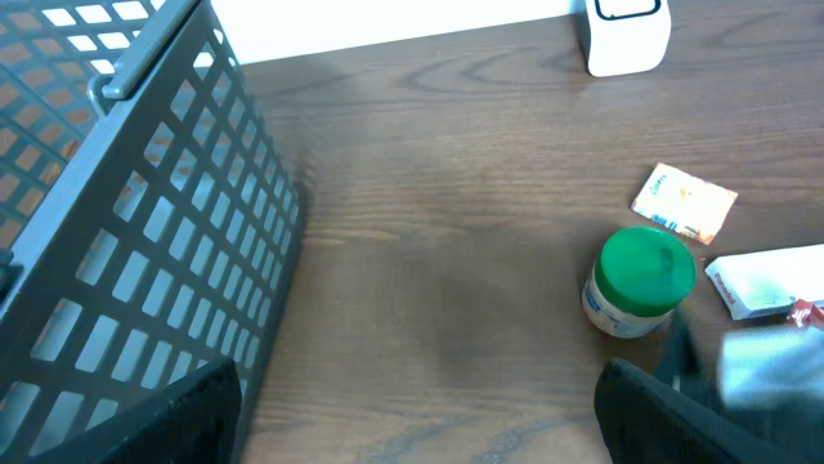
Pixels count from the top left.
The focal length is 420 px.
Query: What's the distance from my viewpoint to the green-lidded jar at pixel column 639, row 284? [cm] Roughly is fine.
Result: 30
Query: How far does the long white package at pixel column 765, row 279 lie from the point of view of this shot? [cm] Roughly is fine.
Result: 35
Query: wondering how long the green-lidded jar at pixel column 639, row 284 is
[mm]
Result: 94
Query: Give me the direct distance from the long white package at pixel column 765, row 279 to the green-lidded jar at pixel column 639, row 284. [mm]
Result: 137
